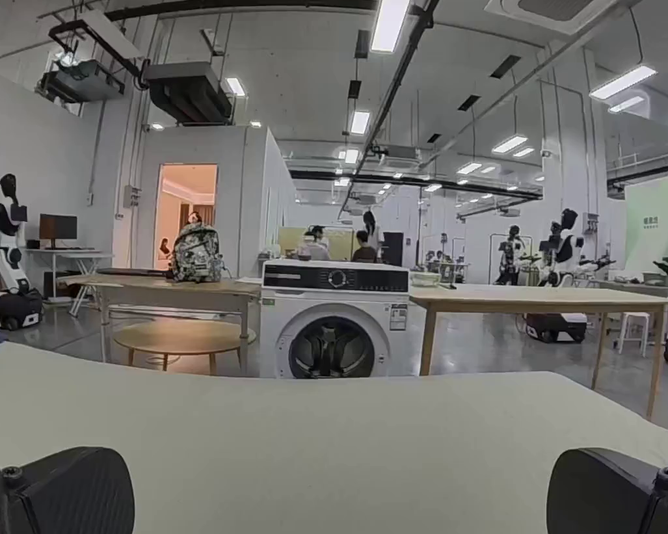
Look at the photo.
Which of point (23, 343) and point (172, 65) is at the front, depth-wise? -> point (23, 343)
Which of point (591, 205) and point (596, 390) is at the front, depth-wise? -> point (596, 390)
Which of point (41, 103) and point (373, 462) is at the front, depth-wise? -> point (373, 462)
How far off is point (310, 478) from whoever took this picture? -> 0.50 metres
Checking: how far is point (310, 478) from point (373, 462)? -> 0.11 metres
